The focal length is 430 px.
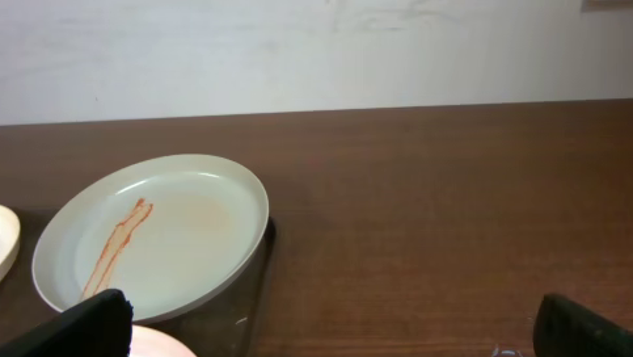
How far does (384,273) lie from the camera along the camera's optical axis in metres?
0.336

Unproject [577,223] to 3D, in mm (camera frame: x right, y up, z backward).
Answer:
(229, -40, -366)

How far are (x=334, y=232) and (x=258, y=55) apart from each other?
302mm

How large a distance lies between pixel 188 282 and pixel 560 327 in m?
0.295

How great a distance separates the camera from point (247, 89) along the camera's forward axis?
1.973 feet

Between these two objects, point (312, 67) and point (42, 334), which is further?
point (312, 67)

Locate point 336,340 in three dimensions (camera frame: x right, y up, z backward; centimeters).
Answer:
(1.3, -10.8, -28.9)

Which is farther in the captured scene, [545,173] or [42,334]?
[545,173]

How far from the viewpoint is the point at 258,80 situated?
1.944 ft

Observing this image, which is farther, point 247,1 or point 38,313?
point 247,1

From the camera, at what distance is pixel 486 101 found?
59.2 cm

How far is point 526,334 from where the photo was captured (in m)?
0.281

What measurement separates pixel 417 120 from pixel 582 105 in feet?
0.768

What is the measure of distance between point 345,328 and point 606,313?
179 mm

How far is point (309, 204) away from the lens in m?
0.423

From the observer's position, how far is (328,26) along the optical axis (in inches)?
21.47

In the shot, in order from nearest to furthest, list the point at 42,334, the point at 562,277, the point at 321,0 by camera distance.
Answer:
the point at 42,334 < the point at 562,277 < the point at 321,0

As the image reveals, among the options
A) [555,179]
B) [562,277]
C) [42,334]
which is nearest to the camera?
[42,334]

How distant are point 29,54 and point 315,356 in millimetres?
576

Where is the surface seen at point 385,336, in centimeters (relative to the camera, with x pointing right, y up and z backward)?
(4.7, -10.5, -28.8)

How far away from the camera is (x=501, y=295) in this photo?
1.011ft

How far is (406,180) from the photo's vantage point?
1.457 feet

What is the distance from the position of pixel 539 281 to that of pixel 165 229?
1.025ft
